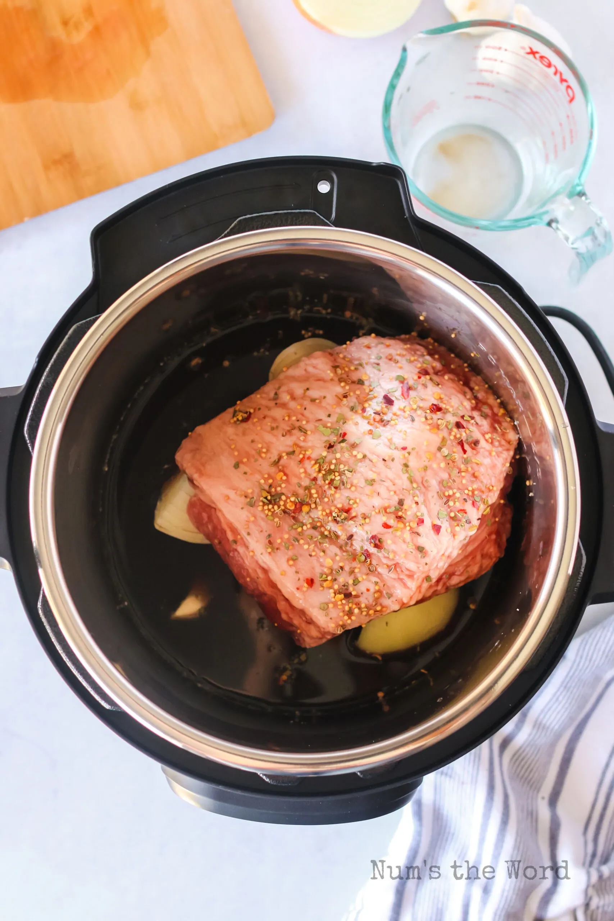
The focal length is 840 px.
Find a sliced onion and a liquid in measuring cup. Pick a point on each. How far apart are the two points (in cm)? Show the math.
Sliced onion: pixel (408, 624), depth: about 42.7 cm
Liquid in measuring cup: pixel (469, 171), depth: about 45.5 cm
Gap across the image: about 24.2 cm
Depth gap = 45.5 - 42.7 = 2.8 cm
Total distance = sqrt(gap across the image^2 + depth gap^2) = sqrt(24.2^2 + 2.8^2) = 24.4 cm
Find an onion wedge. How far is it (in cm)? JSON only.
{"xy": [177, 511], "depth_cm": 43.3}
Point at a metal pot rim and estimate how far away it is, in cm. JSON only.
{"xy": [147, 706], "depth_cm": 36.3}
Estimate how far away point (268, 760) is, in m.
0.365
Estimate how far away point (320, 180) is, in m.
0.383
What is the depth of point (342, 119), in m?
0.451
